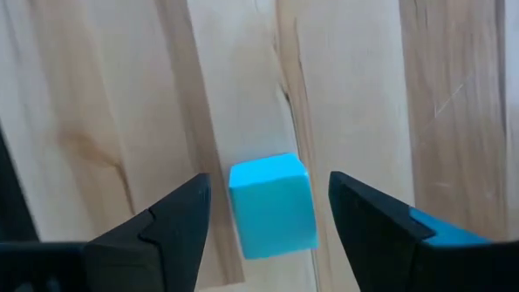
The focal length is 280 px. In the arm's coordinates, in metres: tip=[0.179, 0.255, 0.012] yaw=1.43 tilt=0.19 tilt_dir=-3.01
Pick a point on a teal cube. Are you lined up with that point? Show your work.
Teal cube: pixel (272, 206)
Where the gripper would land: (273, 183)
Offset right in the image ≈ -0.001 m
Offset up in the image ≈ -0.006 m
Image right, in the arm's axes = (cos(yaw), sin(yaw)) = (cos(1.43), sin(1.43)) = (0.140, 0.990)
Image up, in the arm's axes = (-sin(yaw), cos(yaw)) = (-0.990, 0.140)
Move = offset right × image right + offset up × image up = -0.001 × (0.140, 0.990) + (-0.006) × (-0.990, 0.140) = (0.006, -0.002) m
Goal = tip + move = (0.179, 0.255) + (0.006, -0.002) = (0.185, 0.253) m
Distance to move = √(0.006² + (-0.002)²) = 0.006 m
Lined up (within 0.02 m)? 0.006 < 0.02, so yes
